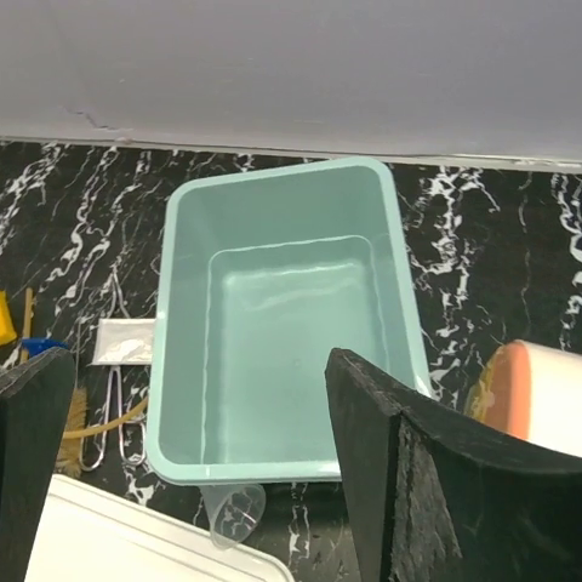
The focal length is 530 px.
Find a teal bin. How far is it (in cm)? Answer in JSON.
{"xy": [279, 304], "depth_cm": 59.5}
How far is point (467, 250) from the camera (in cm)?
58.1
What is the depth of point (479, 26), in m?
0.523
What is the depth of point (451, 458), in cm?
6.9
